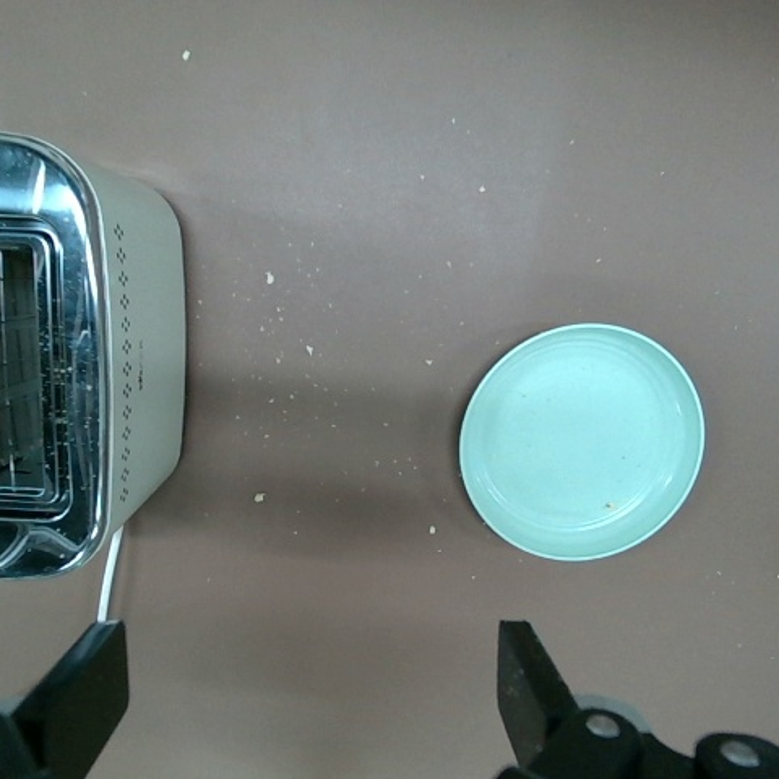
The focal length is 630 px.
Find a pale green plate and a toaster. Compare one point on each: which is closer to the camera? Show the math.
Pale green plate: pixel (585, 426), depth ≈ 52.1 cm
Toaster: pixel (54, 250), depth ≈ 32.5 cm
Compare the depths: 32.5 < 52.1
Answer: toaster
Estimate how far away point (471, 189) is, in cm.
49.1
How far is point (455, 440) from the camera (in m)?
0.53
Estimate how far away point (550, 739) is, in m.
0.10
